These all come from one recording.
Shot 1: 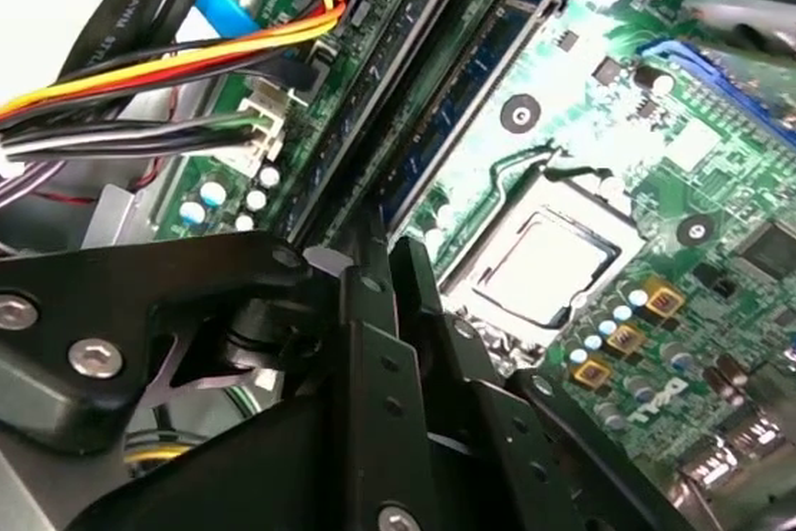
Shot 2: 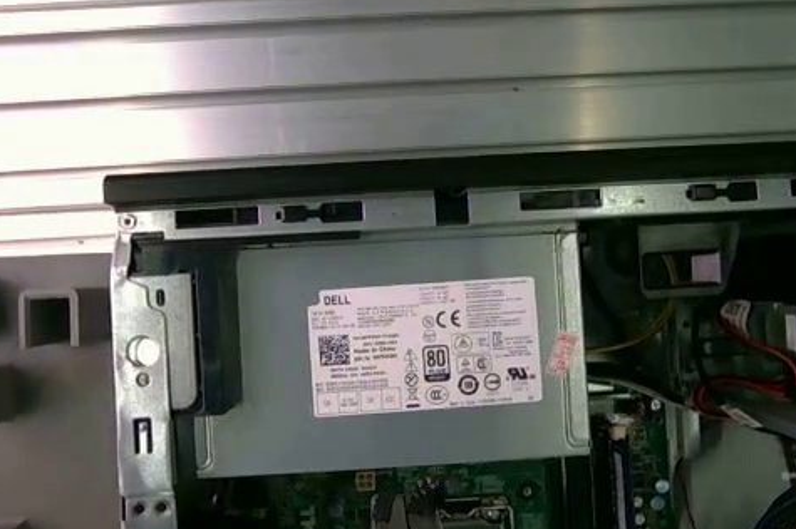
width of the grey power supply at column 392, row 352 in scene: 104mm
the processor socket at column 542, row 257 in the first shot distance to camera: 187mm
